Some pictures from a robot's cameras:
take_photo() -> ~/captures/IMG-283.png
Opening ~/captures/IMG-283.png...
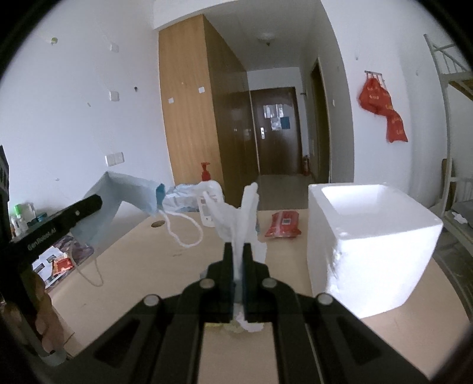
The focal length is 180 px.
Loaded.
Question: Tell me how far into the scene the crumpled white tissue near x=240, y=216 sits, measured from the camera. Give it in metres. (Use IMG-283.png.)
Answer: The crumpled white tissue near x=240, y=216 sits about 0.13 m away.

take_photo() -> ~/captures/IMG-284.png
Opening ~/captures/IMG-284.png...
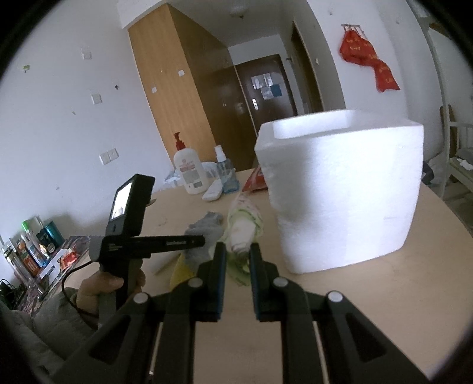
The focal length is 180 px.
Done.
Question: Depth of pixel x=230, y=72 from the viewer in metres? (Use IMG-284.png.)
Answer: Roughly 2.79 m from the viewpoint.

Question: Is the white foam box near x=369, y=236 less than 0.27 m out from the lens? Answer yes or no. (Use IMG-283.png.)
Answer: Yes.

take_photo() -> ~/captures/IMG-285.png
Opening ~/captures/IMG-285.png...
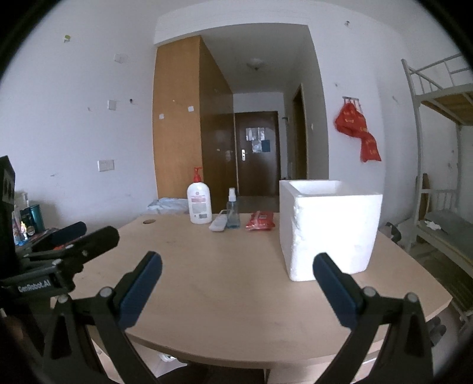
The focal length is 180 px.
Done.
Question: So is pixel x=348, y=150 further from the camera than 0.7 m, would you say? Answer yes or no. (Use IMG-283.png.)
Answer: Yes.

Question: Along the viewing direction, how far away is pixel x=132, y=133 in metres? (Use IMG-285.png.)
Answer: Maybe 1.46 m.

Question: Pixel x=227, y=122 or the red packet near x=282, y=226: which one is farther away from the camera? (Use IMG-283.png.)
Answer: The more distant is pixel x=227, y=122.

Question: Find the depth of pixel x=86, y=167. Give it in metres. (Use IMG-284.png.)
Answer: About 0.95 m from the camera.

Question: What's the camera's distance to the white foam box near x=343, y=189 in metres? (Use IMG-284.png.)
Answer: About 0.14 m.

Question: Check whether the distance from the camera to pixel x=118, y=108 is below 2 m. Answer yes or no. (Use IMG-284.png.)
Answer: Yes.

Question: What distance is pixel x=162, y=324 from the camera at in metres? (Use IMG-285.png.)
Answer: 0.21 m.

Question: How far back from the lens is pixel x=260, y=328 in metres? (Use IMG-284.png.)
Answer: About 0.16 m from the camera.

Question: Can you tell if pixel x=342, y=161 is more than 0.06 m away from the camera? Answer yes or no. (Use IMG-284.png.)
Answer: Yes.

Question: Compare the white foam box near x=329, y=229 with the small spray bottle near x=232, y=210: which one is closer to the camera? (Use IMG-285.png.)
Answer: Looks like the white foam box.

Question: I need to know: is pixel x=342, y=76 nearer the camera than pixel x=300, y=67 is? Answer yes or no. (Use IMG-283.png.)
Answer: Yes.

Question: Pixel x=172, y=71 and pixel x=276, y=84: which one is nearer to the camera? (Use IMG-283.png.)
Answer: Pixel x=172, y=71, I think.

